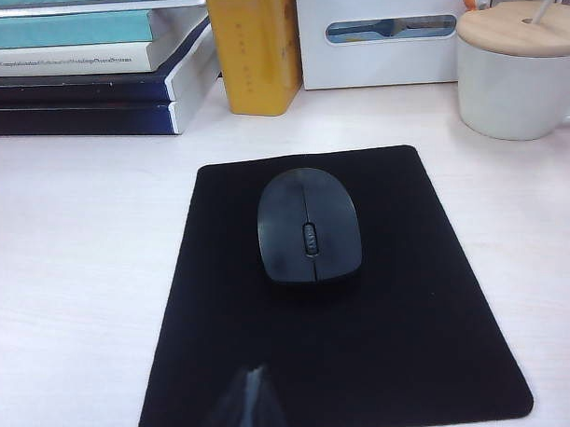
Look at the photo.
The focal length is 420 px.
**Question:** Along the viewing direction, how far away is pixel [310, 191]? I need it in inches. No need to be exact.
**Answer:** 11

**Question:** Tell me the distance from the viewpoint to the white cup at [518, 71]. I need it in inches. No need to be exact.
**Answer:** 12

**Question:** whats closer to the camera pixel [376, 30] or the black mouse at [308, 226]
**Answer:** black mouse at [308, 226]

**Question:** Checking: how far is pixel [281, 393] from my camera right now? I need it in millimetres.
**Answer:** 205

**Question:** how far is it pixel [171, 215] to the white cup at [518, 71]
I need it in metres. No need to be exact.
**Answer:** 0.27

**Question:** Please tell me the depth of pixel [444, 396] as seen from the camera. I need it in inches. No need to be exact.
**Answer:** 8

